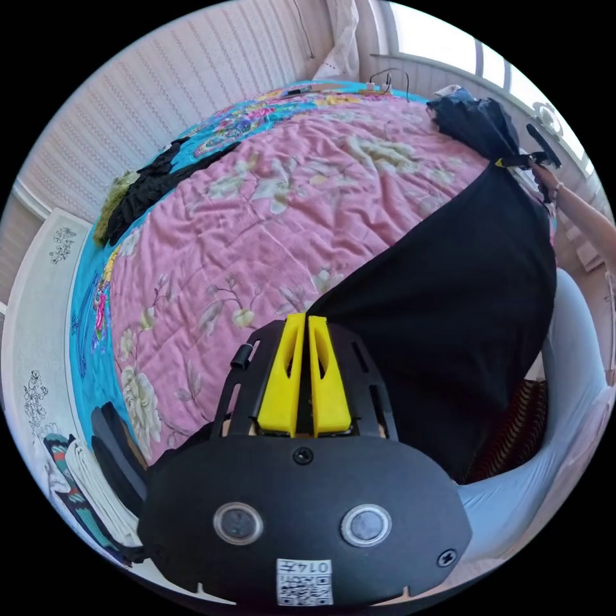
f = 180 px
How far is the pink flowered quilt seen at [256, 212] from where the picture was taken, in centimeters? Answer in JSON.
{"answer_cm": 30.5}

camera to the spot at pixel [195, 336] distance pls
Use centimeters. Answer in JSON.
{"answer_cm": 25.9}

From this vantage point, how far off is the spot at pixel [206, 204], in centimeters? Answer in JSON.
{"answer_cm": 33.3}

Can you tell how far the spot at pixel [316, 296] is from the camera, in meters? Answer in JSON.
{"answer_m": 0.240}

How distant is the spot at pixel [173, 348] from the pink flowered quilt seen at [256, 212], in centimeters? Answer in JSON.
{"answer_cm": 29.6}

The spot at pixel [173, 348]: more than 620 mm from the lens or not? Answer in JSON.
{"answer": false}

